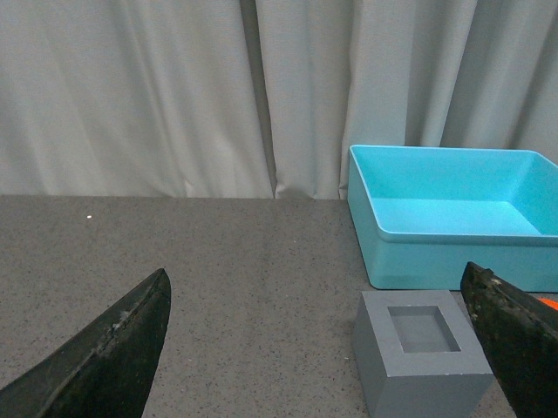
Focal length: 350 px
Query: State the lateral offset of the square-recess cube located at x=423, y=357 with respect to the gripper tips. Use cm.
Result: right 10.9
